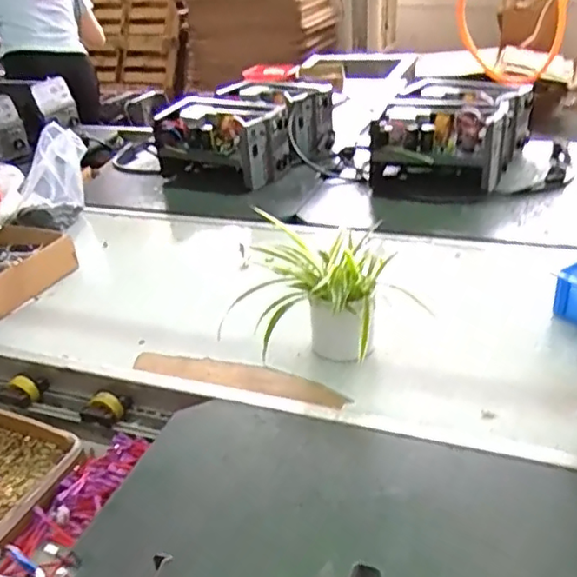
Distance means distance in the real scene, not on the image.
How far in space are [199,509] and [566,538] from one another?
1.216ft

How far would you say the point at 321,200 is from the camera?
4.616 ft

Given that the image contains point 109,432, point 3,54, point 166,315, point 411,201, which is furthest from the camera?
point 3,54

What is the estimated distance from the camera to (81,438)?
86.1cm

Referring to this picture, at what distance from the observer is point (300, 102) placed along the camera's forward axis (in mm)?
1576

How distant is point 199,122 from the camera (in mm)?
1467

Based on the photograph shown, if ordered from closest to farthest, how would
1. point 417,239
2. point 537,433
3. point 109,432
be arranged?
1. point 537,433
2. point 109,432
3. point 417,239

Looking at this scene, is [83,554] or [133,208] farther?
[133,208]

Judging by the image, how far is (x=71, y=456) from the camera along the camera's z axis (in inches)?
31.51

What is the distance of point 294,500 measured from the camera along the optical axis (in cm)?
65.9

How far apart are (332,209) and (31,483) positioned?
832mm

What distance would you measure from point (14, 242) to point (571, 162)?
1260 millimetres

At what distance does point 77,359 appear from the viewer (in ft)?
3.014

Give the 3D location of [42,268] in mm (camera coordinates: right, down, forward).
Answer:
(-443, -37, 1110)

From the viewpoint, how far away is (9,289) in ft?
3.532

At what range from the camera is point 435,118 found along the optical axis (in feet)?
4.500

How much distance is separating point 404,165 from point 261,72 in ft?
3.894

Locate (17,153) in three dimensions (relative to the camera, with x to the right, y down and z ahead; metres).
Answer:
(-0.814, -0.406, 1.855)

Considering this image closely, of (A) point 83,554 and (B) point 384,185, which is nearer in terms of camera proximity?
(A) point 83,554

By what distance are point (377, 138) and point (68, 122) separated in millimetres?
1065

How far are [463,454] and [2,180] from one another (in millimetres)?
1186

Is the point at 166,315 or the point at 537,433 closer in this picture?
the point at 537,433

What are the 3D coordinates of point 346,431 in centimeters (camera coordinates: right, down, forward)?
(7.0, 17.4, 74.9)
